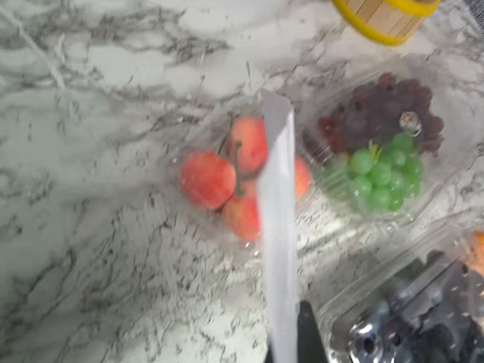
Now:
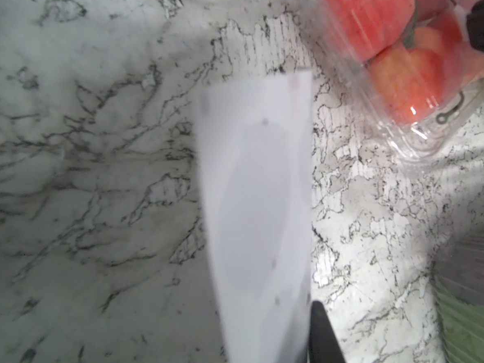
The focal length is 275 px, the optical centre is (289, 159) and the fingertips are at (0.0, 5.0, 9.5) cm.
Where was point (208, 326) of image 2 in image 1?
out of view
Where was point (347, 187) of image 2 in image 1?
[225, 293]
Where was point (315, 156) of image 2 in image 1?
[197, 277]
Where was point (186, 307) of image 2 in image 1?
out of view
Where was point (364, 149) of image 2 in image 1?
[236, 260]
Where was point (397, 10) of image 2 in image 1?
[223, 181]
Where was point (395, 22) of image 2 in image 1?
[223, 188]
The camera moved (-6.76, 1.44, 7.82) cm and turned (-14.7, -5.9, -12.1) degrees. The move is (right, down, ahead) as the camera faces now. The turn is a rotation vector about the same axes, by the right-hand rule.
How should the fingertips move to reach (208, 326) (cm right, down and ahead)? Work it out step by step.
Match in image 1: out of view, so can't triangulate
Estimated depth ≈ 11.4 cm
Right of the camera ≈ -3.4 cm
Down from the camera ≈ 6.5 cm
From the fingertips = (right, down, depth) − fingertips = (-3.4, 6.5, 11.4) − (0.0, 5.0, 9.5) = (-3.4, 1.5, 1.9) cm
Between the fingers? no
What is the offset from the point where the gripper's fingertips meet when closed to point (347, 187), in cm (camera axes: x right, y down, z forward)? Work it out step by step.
Match in image 1: (225, 293)
Lens distortion: small
Without the rotation = (225, 293) rotated by (14.7, 5.9, 12.1) degrees = (241, 201)
Disparity in x = 241 − 347 = -106 px
Pixels from centre = 241 − 289 = -48 px
Depth = (focal length × move right − pixels from centre × move ahead) ÷ disparity = (275 × (-6.76) − (-48) × 7.82) ÷ (-106) = (-1859 − (-375.36)) ÷ (-106) = -1483.64 ÷ (-106) = 14.0 cm
Right of the camera = (x − centre x) × depth ÷ focal length = (347 − 289) × 14.0 ÷ 275 = 3.0 cm
Down from the camera = (y − centre y) × depth ÷ focal length = (187 − 159) × 14.0 ÷ 275 = 1.4 cm
From the fingertips = (right, down, depth) − fingertips = (3.0, 1.4, 14.0) − (0.0, 5.0, 9.5) = (3.0, -3.6, 4.5) cm
Between the fingers? no
